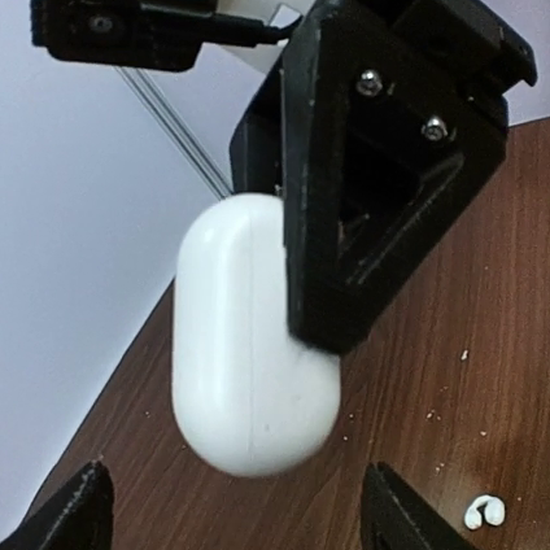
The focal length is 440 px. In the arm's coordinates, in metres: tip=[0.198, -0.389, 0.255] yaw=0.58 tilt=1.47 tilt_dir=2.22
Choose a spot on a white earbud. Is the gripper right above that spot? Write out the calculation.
White earbud: pixel (493, 507)
Going straight down, the gripper lands at: (236, 487)
Offset right in the picture ~ 0.053 m
Offset up in the picture ~ 0.056 m (as if seen from straight overhead; perspective puts the point's pixel below the landing spot)
Picture right, in the arm's axes = (cos(yaw), sin(yaw)) = (cos(0.58), sin(0.58)) = (0.836, 0.548)
Picture up, in the arm's axes = (-sin(yaw), cos(yaw)) = (-0.548, 0.836)
Move = offset right * picture right + offset up * picture up = 0.053 * (0.836, 0.548) + 0.056 * (-0.548, 0.836) = (0.014, 0.076) m
Target = tip + move = (0.198, -0.389) + (0.014, 0.076) = (0.212, -0.313) m
Distance to move = sqrt(0.014**2 + 0.076**2) = 0.077 m
Lined up (within 0.02 m)? 0.077 >= 0.02, so no
